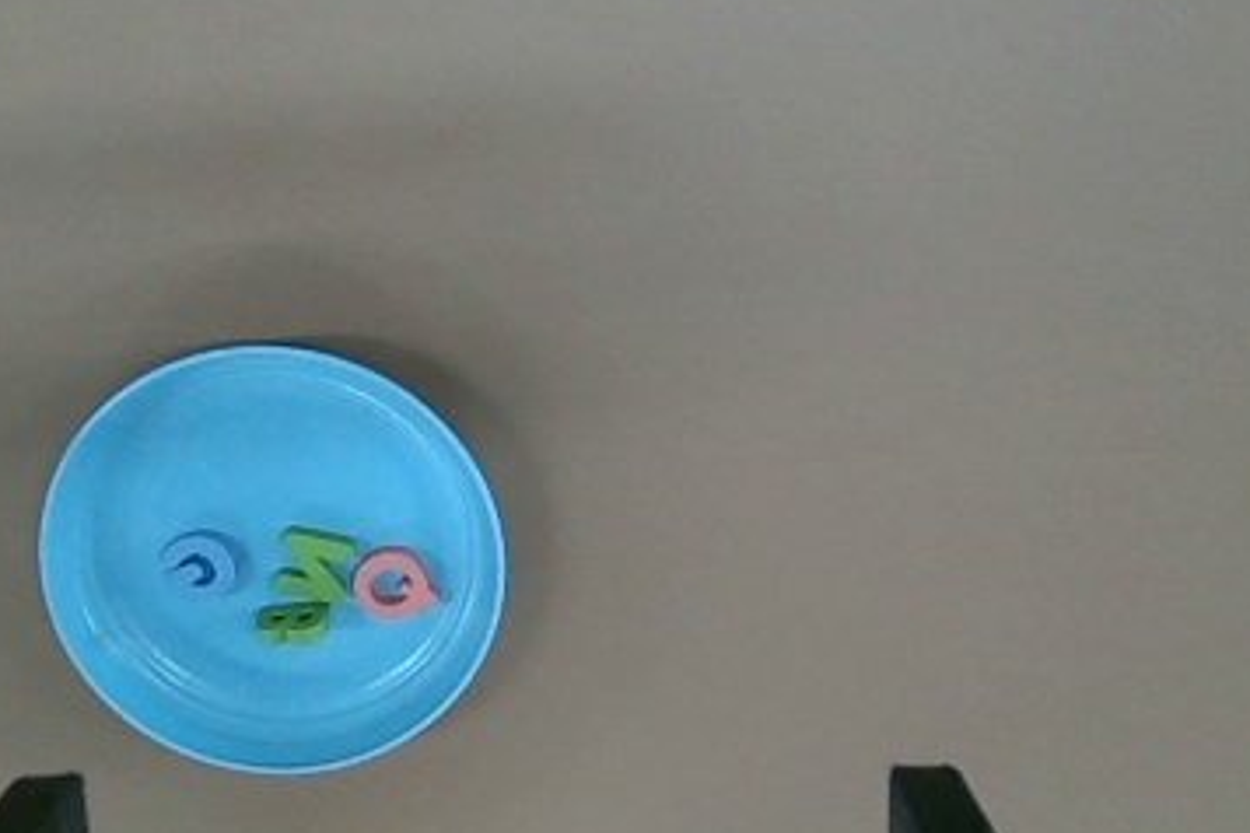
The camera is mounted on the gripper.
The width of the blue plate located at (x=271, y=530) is 19.8 cm.
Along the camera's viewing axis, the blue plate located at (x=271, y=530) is 59.8 cm out.
